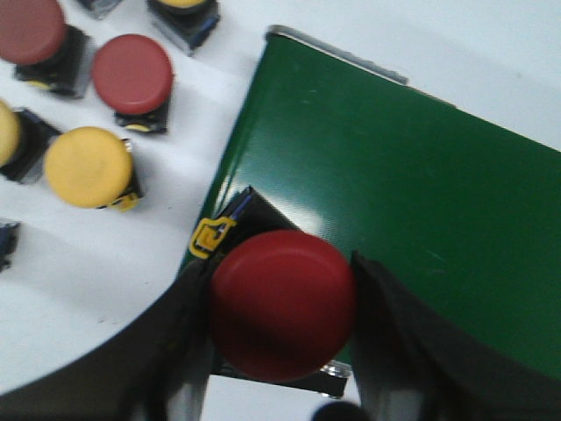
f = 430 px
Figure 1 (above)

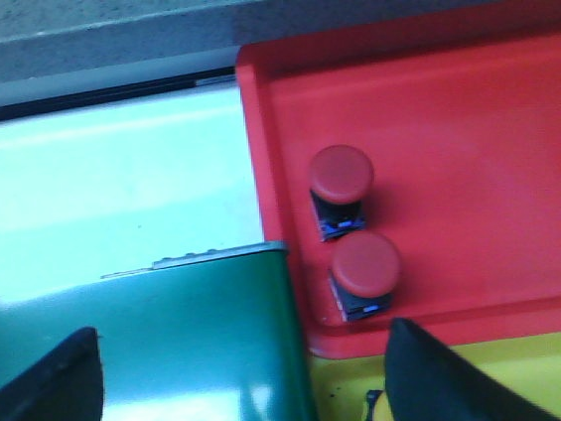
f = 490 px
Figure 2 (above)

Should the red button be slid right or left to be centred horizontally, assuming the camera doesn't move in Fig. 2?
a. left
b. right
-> a
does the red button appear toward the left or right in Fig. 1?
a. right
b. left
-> b
